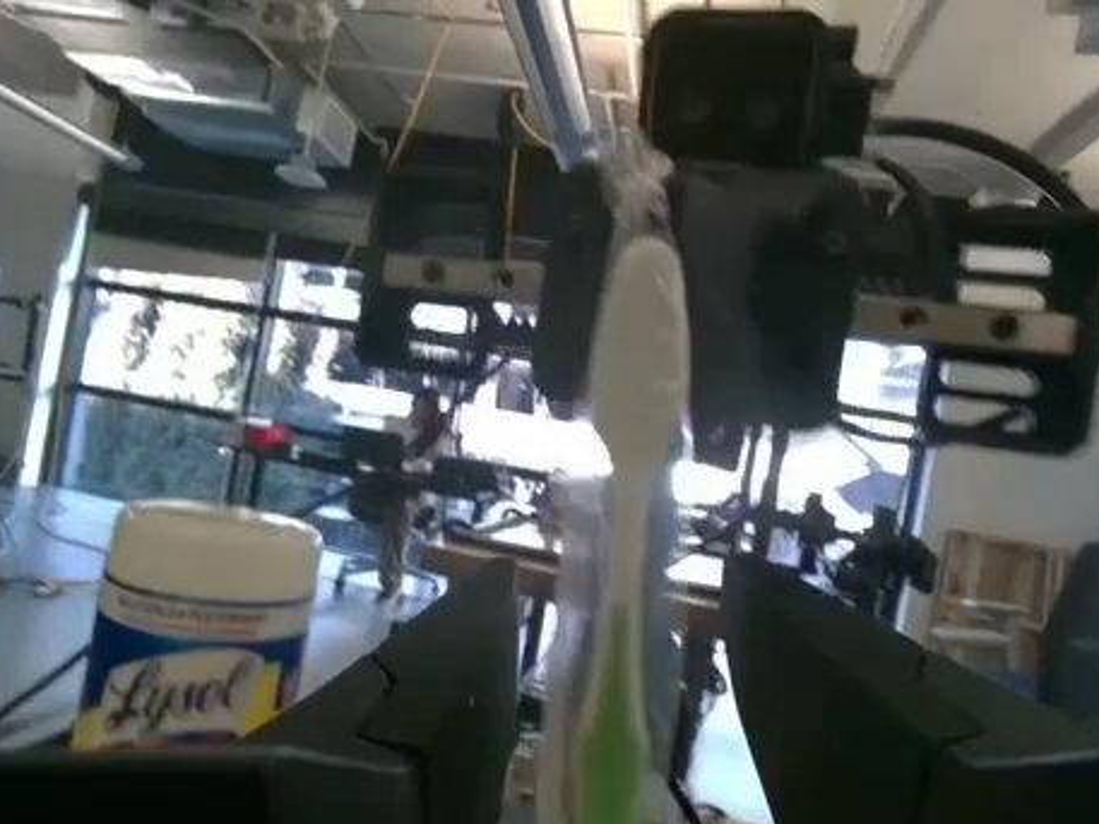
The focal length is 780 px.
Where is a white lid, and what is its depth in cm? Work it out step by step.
Pixel: (203, 551)
Edges: (114, 540), (315, 564)
Size in pixels = sqrt((315 - 114)**2 + (564 - 540)**2) = 202 px
Physical size ~ 9.6 cm
Depth = focal length * physical size / size in pixels = 780 * 9.6 / 202 = 37.1 cm
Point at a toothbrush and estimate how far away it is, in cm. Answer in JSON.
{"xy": [640, 349], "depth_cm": 11.6}
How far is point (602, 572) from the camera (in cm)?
11.8
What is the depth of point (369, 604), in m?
3.877
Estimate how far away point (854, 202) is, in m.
0.172
